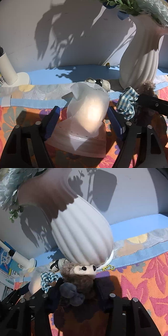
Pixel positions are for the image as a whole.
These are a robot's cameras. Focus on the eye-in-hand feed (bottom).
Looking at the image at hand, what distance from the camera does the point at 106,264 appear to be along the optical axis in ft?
0.446

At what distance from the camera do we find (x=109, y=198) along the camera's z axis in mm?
165

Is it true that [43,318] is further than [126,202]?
No

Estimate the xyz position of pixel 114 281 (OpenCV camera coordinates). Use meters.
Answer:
(0.048, 0.045, 0.112)

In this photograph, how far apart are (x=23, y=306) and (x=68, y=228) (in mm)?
96

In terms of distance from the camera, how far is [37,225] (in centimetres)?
23.4

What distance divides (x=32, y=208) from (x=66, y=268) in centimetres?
22.6

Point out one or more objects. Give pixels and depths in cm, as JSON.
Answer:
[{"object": "brown plush toy", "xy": [84, 271], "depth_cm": 10.4}, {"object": "blue checked scrunchie", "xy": [47, 279], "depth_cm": 12.3}, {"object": "tall ribbed white vase", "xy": [83, 238], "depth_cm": 9.1}]

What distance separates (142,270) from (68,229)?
0.397ft

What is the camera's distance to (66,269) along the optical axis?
10.6 cm

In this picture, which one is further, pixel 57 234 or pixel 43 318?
pixel 57 234

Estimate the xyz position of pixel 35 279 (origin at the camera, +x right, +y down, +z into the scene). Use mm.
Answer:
(-109, 61, 149)

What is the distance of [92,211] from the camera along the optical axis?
0.090 metres

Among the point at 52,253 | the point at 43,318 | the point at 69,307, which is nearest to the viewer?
the point at 43,318

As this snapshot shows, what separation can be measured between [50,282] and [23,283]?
0.228 meters

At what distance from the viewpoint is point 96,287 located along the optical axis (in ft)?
0.311

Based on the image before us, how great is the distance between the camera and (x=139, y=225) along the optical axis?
16.3cm

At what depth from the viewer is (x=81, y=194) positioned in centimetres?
16.5
